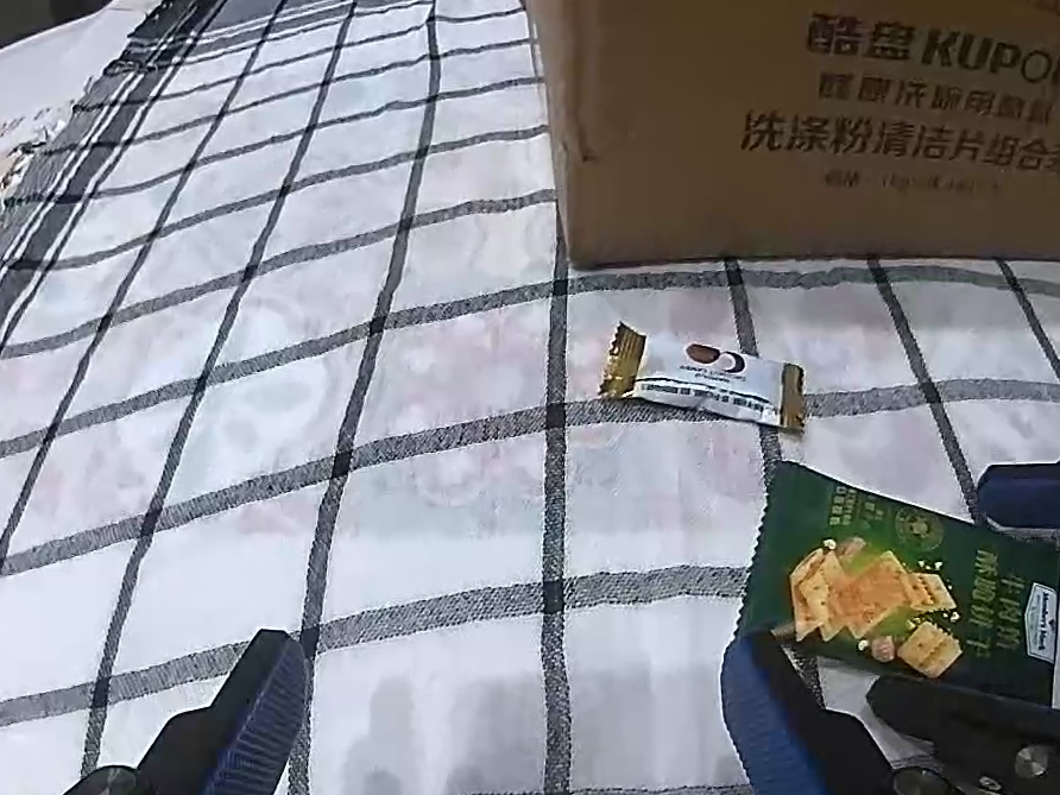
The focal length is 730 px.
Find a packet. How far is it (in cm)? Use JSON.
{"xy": [730, 383], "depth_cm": 19.6}
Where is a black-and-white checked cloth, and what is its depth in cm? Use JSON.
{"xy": [267, 357], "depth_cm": 22.9}
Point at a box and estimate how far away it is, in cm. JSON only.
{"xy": [815, 29], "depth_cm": 16.1}
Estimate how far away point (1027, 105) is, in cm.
17.2
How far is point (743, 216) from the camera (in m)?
0.220
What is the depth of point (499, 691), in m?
0.162
